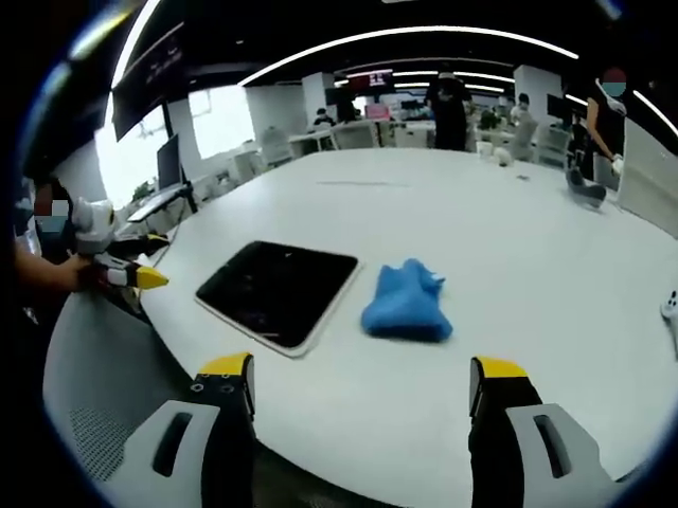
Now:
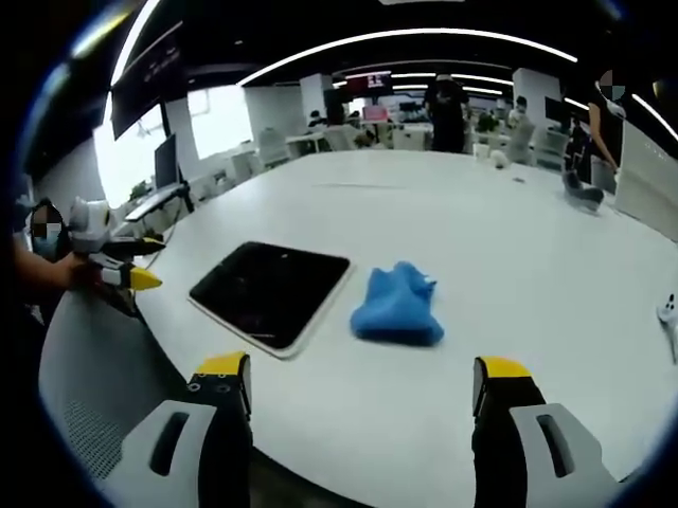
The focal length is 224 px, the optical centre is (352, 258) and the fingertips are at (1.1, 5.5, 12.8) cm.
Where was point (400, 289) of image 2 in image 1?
[410, 286]
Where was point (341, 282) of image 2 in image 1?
[350, 279]
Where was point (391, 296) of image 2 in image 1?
[401, 293]
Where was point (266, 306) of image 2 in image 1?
[273, 305]
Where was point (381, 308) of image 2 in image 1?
[391, 305]
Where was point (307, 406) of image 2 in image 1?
[316, 404]
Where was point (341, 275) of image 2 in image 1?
[350, 273]
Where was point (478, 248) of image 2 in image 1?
[483, 245]
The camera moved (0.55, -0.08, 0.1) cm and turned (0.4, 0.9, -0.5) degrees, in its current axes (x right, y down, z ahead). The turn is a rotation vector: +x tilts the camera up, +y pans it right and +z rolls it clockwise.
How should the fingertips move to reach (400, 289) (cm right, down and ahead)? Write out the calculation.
In image 1: (410, 286)
Lens distortion: small
Corrected for the turn = (410, 286) rotated by (-0.4, -0.9, 0.5) degrees = (406, 288)
Disparity in x = 406 − 400 = 6 px, too small to triangulate
Depth ≈ 21.4 cm
Right of the camera = (x − centre x) × depth / focal length = (400 − 352) × 21.4 / 224 = 4.6 cm
Down from the camera = (y − centre y) × depth / focal length = (289 − 258) × 21.4 / 224 = 3.0 cm
From the fingertips = (right, down, depth) − fingertips = (4.6, 3.0, 21.4) − (1.1, 5.5, 12.8) = (3.5, -2.5, 8.6) cm
If I closed now, would that point be between the fingertips? no
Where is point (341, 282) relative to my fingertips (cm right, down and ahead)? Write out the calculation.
In image 1: (350, 279)
Lens distortion: small
Corrected for the turn = (350, 279) rotated by (-0.4, -0.9, 0.5) degrees = (346, 281)
Disparity in x = 346 − 341 = 5 px, too small to triangulate
Depth ≈ 27.8 cm
Right of the camera = (x − centre x) × depth / focal length = (341 − 352) × 27.8 / 224 = -1.4 cm
Down from the camera = (y − centre y) × depth / focal length = (282 − 258) × 27.8 / 224 = 3.0 cm
From the fingertips = (right, down, depth) − fingertips = (-1.4, 3.0, 27.8) − (1.1, 5.5, 12.8) = (-2.5, -2.5, 15.0) cm
If I closed now, would that point be between the fingertips? no
